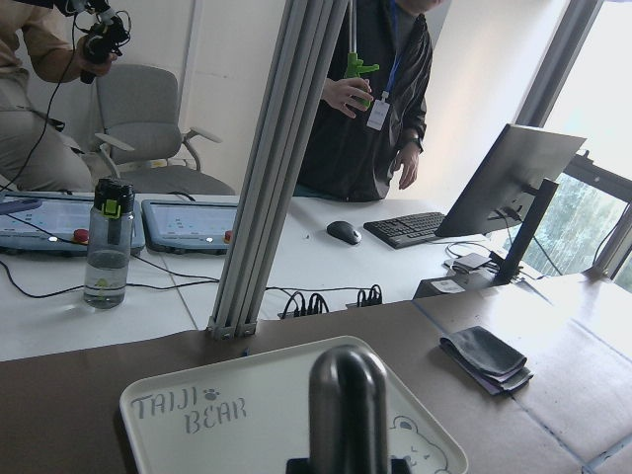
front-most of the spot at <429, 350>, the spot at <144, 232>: The spot at <429, 350>
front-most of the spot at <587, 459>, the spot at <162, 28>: The spot at <587, 459>
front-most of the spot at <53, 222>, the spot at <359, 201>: The spot at <53, 222>
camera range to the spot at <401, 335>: 81.2 centimeters
